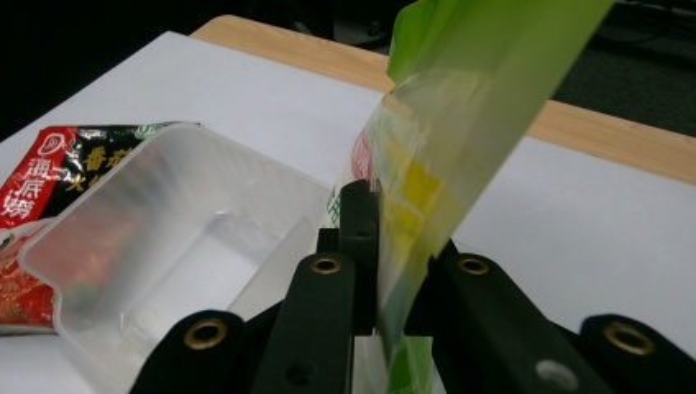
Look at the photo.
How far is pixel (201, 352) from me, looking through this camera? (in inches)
2.1 inches
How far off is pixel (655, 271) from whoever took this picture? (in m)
0.239 meters
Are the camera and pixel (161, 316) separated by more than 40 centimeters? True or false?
False
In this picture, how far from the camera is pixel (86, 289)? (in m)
0.234 meters
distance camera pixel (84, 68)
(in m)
0.852 meters
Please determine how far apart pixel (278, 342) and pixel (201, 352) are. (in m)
0.012 meters
